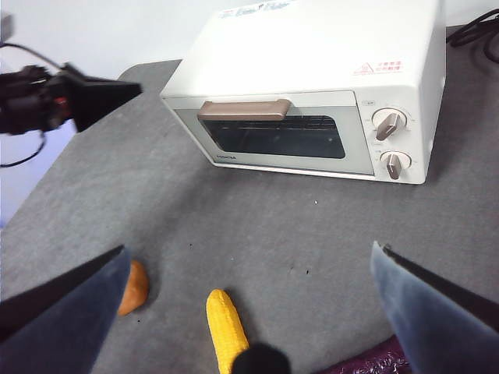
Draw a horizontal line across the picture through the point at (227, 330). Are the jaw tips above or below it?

Above.

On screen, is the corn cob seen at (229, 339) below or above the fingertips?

Below.

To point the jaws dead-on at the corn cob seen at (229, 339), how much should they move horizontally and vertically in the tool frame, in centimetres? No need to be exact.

Left by 3 centimetres, down by 27 centimetres.

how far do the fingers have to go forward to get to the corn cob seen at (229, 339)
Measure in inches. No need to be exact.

9 inches.

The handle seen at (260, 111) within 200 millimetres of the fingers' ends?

No.

